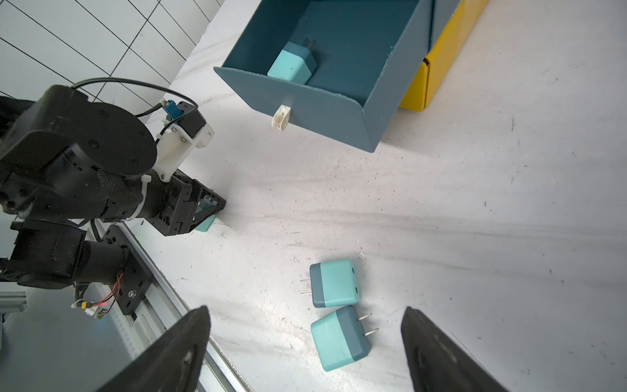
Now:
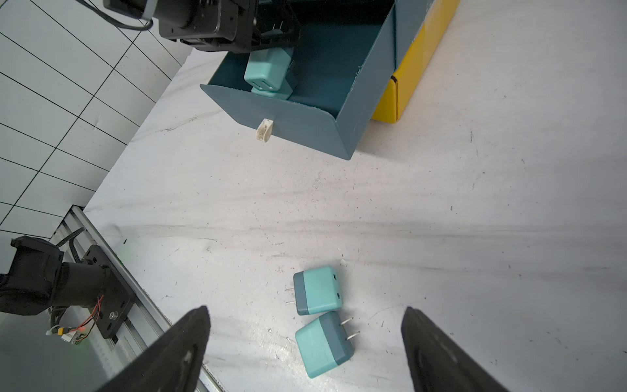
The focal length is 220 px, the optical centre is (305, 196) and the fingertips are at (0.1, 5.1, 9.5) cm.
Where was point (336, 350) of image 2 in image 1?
[353, 345]
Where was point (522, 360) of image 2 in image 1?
[557, 372]
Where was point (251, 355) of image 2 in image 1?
[265, 342]
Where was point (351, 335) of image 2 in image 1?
[369, 331]
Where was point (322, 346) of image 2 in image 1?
[338, 340]
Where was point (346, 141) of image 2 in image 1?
[371, 132]
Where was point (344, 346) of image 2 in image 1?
[362, 342]
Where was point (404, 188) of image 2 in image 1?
[432, 180]
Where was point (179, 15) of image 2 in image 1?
out of view
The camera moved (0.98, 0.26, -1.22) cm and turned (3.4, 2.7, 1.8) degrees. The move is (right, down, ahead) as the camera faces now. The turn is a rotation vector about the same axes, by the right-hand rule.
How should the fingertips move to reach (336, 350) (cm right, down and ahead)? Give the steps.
Same point in image 1: (353, 345)
Lens distortion: small
Corrected for the turn = (353, 345) rotated by (-3.4, -2.7, -1.8) degrees = (349, 362)
Shift in x = 349 - 336 = 13 px
Pixels from centre = 349 - 305 = 44 px
Depth = (focal length × move right - pixels from centre × move ahead) / shift = (220 × 0.98 - 44 × (-1.22)) / 13 = (215.6 - (-53.68)) / 13 = 269.28 / 13 = 20.7 cm
Right of the camera ≈ 2.9 cm
Down from the camera ≈ 13.5 cm
Offset = (right, down, depth) - fingertips = (2.9, 13.5, 20.7) - (0.1, 5.1, 9.5) = (2.8, 8.4, 11.2) cm
Between the fingers? no
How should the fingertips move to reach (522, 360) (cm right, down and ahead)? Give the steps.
Same point in image 1: (557, 372)
Lens distortion: small
Corrected for the turn = (557, 372) rotated by (-3.4, -2.7, -1.8) degrees = (551, 376)
Shift in x = 551 - 522 = 29 px
Pixels from centre = 551 - 305 = 246 px
Depth = (focal length × move right - pixels from centre × move ahead) / shift = (220 × 0.98 - 246 × (-1.22)) / 29 = (215.6 - (-300.12)) / 29 = 515.72 / 29 = 17.8 cm
Right of the camera ≈ 17.6 cm
Down from the camera ≈ 12.5 cm
Offset = (right, down, depth) - fingertips = (17.6, 12.5, 17.8) - (0.1, 5.1, 9.5) = (17.5, 7.4, 8.3) cm
Between the fingers? no
